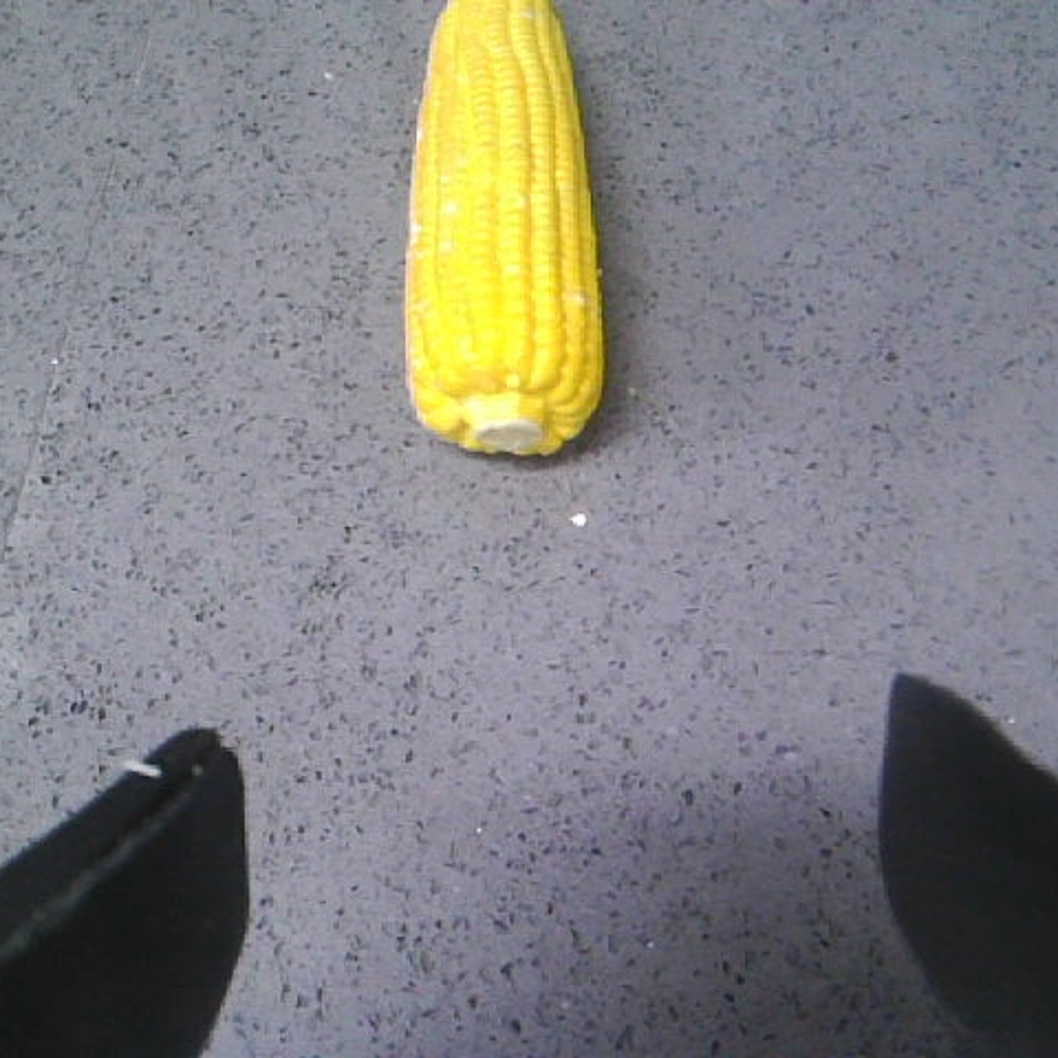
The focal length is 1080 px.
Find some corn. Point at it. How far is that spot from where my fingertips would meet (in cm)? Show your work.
Where the fingertips would meet: pixel (576, 801), depth ≈ 11.7 cm
Corn: pixel (503, 274), depth ≈ 26.9 cm
Ahead = object depth - fingertip depth = 26.9 - 11.7 = 15.2 cm
Right of the fingertips ≈ -1.4 cm
Down from the fingertips ≈ -8.9 cm
Total distance = sqrt(ahead^2 + right^2 + down^2) = sqrt(15.2^2 + (-1.4)^2 + (-8.9)^2) = 17.7 cm
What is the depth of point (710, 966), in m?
0.235
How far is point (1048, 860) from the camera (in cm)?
8.4
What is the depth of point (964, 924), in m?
0.099
